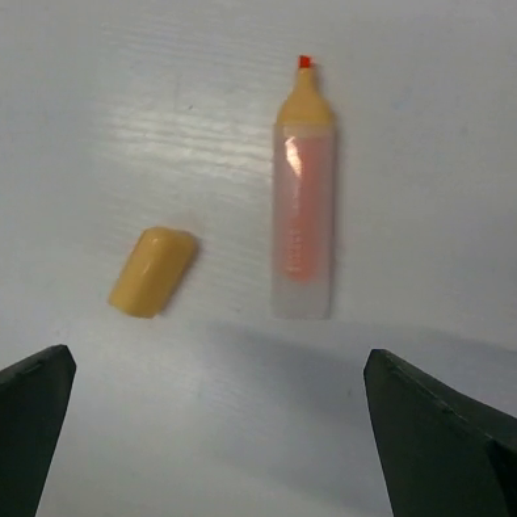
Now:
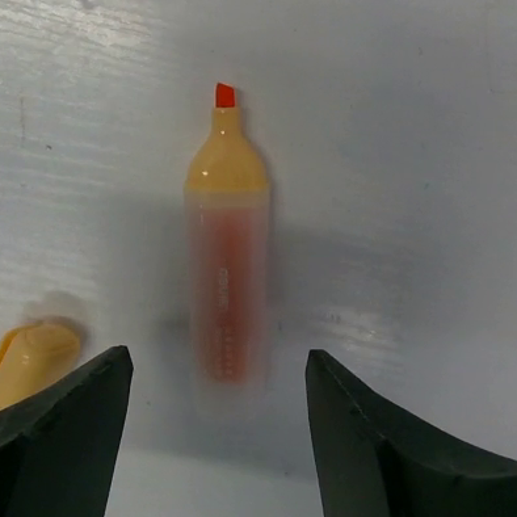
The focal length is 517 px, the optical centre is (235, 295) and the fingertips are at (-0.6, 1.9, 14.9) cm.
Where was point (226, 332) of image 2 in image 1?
[296, 233]
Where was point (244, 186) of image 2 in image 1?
[314, 120]
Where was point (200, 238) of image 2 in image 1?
[281, 161]
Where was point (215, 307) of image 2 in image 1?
[288, 212]
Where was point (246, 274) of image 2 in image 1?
[313, 188]
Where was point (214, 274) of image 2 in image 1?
[289, 185]
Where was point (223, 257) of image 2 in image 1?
[296, 173]
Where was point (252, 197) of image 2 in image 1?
[319, 128]
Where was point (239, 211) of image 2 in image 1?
[309, 139]
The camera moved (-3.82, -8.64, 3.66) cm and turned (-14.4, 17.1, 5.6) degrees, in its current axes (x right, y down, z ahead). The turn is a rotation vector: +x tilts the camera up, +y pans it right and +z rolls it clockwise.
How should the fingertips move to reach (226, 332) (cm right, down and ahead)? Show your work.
In image 1: (296, 233)
Lens distortion: small
Without the rotation = (296, 233) rotated by (14.4, -17.1, -5.6) degrees = (125, 93)
Shift in y = 93 − 332 = -239 px
Pixels from centre = 93 − 295 = -202 px
Depth = (focal length × move down − pixels from centre × move ahead) / shift = (517 × (-8.64) − (-202) × 3.66) / (-239) = (-4466.88 − (-739.32)) / (-239) = -3727.56 / (-239) = 15.6 cm
Right of the camera = (x − centre x) × depth / focal length = (226 − 235) × 15.6 / 517 = -0.3 cm
Down from the camera = (y − centre y) × depth / focal length = (332 − 295) × 15.6 / 517 = 1.1 cm
From the fingertips = (right, down, depth) − fingertips = (-0.3, 1.1, 15.6) − (-0.6, 1.9, 14.9) = (0.3, -0.8, 0.7) cm
Between the fingers? maybe
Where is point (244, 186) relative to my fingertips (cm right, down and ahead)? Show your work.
In image 1: (314, 120)
Lens distortion: small
Without the rotation = (314, 120) rotated by (14.4, -17.1, -5.6) degrees = (131, -44)
Shift in y = -44 − 186 = -230 px
Pixels from centre = -44 − 295 = -339 px
Depth = (focal length × move down − pixels from centre × move ahead) / shift = (517 × (-8.64) − (-339) × 3.66) / (-230) = (-4466.88 − (-1240.74)) / (-230) = -3226.14 / (-230) = 14.0 cm
Right of the camera = (x − centre x) × depth / focal length = (244 − 235) × 14.0 / 517 = 0.2 cm
Down from the camera = (y − centre y) × depth / focal length = (186 − 295) × 14.0 / 517 = -3.0 cm
From the fingertips = (right, down, depth) − fingertips = (0.2, -3.0, 14.0) − (-0.6, 1.9, 14.9) = (0.8, -4.9, -0.9) cm
Between the fingers? no
